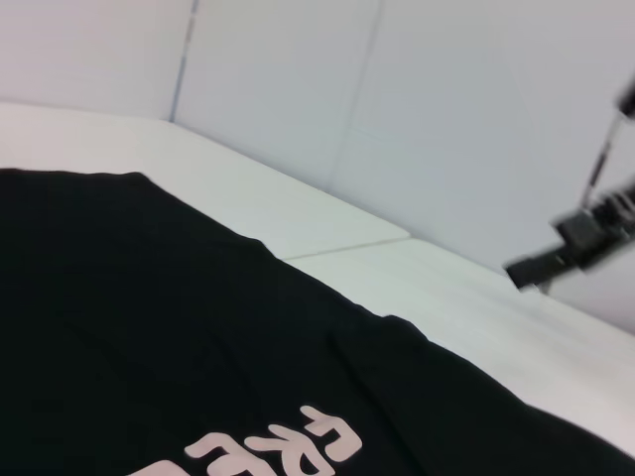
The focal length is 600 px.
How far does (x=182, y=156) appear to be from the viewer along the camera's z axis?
3.023 feet

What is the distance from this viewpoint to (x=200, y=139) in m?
1.076

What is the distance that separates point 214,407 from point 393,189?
2.051 feet

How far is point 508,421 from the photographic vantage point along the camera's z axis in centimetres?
45.1

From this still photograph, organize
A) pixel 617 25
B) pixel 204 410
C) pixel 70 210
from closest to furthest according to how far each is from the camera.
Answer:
pixel 204 410
pixel 70 210
pixel 617 25

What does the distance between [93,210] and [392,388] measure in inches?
13.57

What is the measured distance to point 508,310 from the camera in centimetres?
71.4

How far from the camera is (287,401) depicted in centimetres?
39.1

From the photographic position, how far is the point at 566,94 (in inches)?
31.04

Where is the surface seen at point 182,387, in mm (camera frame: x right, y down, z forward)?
(-79, 89, 370)

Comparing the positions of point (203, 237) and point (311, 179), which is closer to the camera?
point (203, 237)

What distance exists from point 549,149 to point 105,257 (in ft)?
1.929

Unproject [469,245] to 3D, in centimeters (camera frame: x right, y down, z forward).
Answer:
(23.2, 0.6, 88.4)

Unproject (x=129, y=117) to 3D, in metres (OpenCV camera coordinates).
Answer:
(-0.316, -0.217, 1.060)

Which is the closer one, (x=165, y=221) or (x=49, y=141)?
(x=165, y=221)

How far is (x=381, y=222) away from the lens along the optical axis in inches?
36.46

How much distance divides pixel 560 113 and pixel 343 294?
415 mm

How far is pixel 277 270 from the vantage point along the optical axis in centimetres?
60.0

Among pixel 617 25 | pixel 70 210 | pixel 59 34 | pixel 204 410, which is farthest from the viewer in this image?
pixel 59 34

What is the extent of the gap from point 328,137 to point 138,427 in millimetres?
714

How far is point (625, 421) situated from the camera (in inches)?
20.69

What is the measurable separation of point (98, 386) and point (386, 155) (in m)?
0.664

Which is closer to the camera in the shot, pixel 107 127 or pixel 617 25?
pixel 617 25
